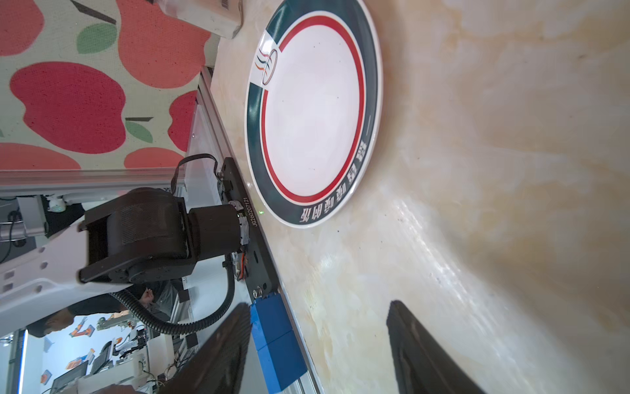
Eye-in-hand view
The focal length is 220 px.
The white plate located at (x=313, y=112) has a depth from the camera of 18.7 cm.
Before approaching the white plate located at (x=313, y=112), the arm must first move 0.2 cm left and 5.7 cm up.
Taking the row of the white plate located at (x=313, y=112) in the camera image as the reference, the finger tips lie below it.
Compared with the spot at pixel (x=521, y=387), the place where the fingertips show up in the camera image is higher.
